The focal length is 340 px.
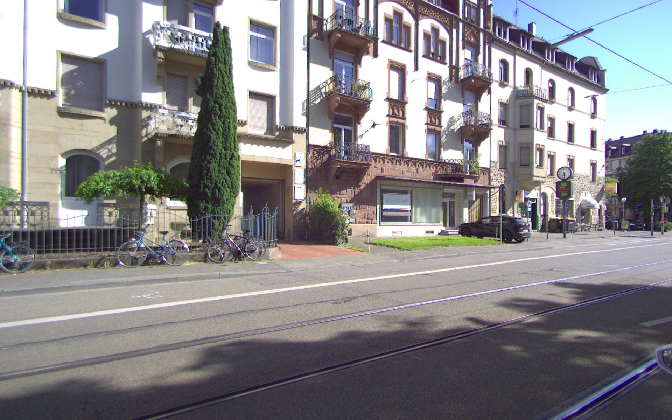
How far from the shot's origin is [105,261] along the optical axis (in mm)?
8984

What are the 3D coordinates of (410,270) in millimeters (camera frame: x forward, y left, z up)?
(9565, -1984, -1530)

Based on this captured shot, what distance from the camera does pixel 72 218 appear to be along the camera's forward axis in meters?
13.7

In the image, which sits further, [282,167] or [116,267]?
[282,167]

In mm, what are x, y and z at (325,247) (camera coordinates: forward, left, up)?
(14238, 546, -1390)

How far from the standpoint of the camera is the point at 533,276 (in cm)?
850

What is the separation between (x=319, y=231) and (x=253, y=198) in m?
9.34

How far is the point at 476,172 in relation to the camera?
26.8 meters

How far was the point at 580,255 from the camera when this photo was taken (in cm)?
1333

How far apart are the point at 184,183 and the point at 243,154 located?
15.0ft

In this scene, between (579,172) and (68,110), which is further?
(579,172)

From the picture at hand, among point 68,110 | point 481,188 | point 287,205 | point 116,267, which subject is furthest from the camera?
point 481,188

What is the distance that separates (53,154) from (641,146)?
64609mm

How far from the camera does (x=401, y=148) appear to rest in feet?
74.5

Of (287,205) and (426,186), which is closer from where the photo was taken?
(287,205)

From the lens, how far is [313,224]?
17.6 meters

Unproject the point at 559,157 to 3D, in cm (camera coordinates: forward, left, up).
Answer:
(3396, -2172, 520)

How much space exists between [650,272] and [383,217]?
56.3 ft

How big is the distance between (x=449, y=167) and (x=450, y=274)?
58.2ft

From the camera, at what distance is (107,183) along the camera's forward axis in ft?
32.5

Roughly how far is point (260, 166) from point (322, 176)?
3.48m

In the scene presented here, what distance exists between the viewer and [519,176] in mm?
29293

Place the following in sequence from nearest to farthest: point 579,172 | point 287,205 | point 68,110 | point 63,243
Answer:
point 63,243
point 68,110
point 287,205
point 579,172
